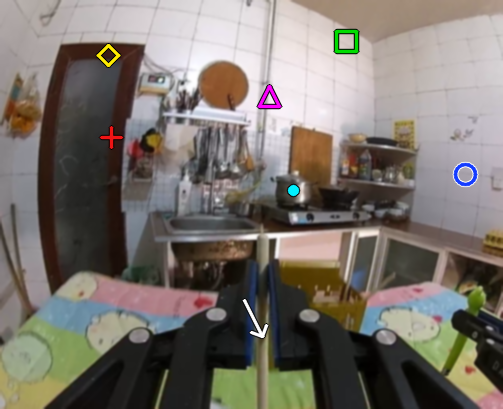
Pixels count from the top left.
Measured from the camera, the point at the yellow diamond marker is 1.2 meters away.
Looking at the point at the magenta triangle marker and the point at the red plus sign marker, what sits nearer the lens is the point at the red plus sign marker.
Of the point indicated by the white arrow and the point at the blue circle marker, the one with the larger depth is the point at the blue circle marker.
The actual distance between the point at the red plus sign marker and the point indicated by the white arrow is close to 1.6 meters.
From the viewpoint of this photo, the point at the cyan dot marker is 1.5 meters away.
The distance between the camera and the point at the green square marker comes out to 2.0 meters.
